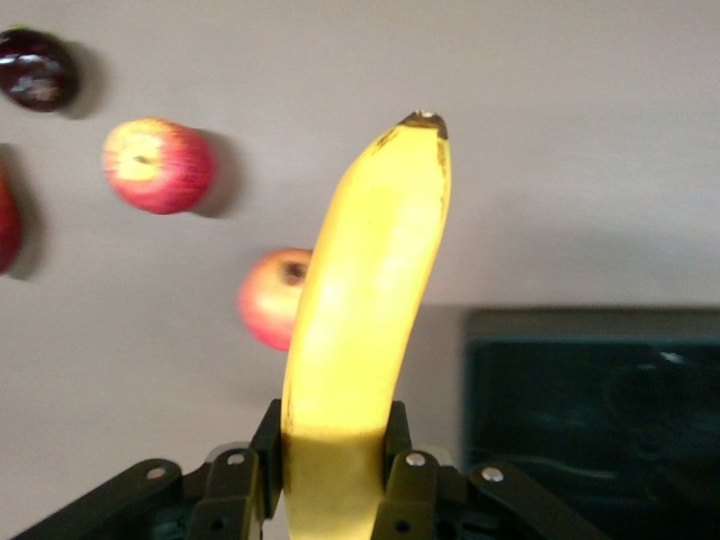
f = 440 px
[request] Can you measure the banana at (371,315) to the round red-orange fruit at (269,299)?
[reply] 7.5 inches.
[request] which of the round red-orange fruit at (269,299) and the banana at (371,315) does the camera see from farther away
[reply] The round red-orange fruit.
[request] Judging by depth only, is the surface at (32,131) nearer to the viewer than the surface at (226,518)? Write 1 for yes and 0 for no.
[reply] 0
